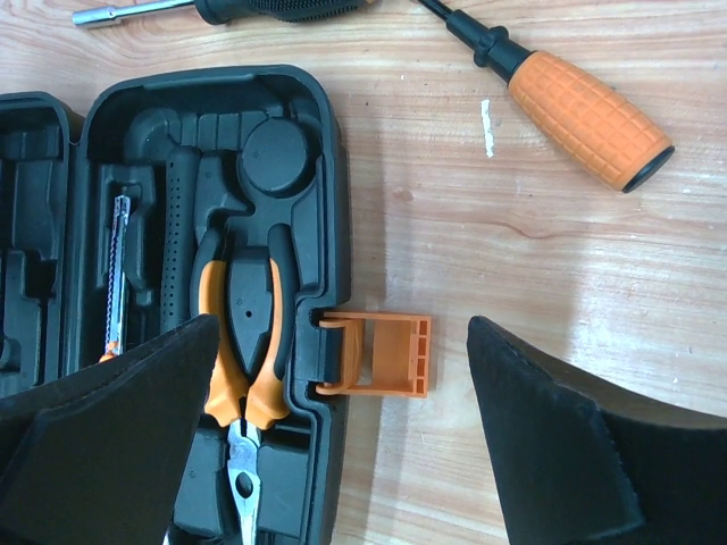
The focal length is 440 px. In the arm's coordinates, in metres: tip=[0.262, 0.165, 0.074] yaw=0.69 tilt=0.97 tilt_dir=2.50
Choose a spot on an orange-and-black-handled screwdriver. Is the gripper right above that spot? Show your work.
Orange-and-black-handled screwdriver: pixel (594, 124)
Where the gripper would land: (380, 320)
Error right in the picture ≈ 0.085 m
Error up in the picture ≈ 0.073 m
Picture right, in the arm's axes = (cos(yaw), sin(yaw)) = (cos(0.69), sin(0.69)) = (0.771, 0.637)
Picture up, in the arm's axes = (-sin(yaw), cos(yaw)) = (-0.637, 0.771)
Move = error right · picture right + error up · picture up = 0.085 · (0.771, 0.637) + 0.073 · (-0.637, 0.771) = (0.019, 0.110) m
New position = tip + move = (0.262, 0.165) + (0.019, 0.110) = (0.281, 0.275) m
Distance to move = √(0.019² + 0.110²) = 0.112 m
Lined up (within 0.02 m)? 0.112 ≥ 0.02, so no
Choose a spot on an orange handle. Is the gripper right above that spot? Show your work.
Orange handle: pixel (228, 385)
Where the gripper would land: (380, 320)
Error right in the picture ≈ -0.069 m
Error up in the picture ≈ -0.030 m
Picture right, in the arm's axes = (cos(yaw), sin(yaw)) = (cos(0.69), sin(0.69)) = (0.771, 0.637)
Picture up, in the arm's axes = (-sin(yaw), cos(yaw)) = (-0.637, 0.771)
Move = error right · picture right + error up · picture up = -0.069 · (0.771, 0.637) + (-0.030) · (-0.637, 0.771) = (-0.034, -0.067) m
New position = tip + move = (0.262, 0.165) + (-0.034, -0.067) = (0.228, 0.098) m
Distance to move = √((-0.034)² + (-0.067)²) = 0.075 m
Lined up (within 0.02 m)? 0.075 ≥ 0.02, so no
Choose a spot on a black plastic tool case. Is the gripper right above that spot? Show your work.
Black plastic tool case: pixel (251, 135)
Where the gripper would land: (380, 320)
Error right in the picture ≈ -0.062 m
Error up in the picture ≈ 0.088 m
Picture right, in the arm's axes = (cos(yaw), sin(yaw)) = (cos(0.69), sin(0.69)) = (0.771, 0.637)
Picture up, in the arm's axes = (-sin(yaw), cos(yaw)) = (-0.637, 0.771)
Move = error right · picture right + error up · picture up = -0.062 · (0.771, 0.637) + 0.088 · (-0.637, 0.771) = (-0.104, 0.028) m
New position = tip + move = (0.262, 0.165) + (-0.104, 0.028) = (0.158, 0.193) m
Distance to move = √((-0.104)² + 0.028²) = 0.108 m
Lined up (within 0.02 m)? 0.108 ≥ 0.02, so no
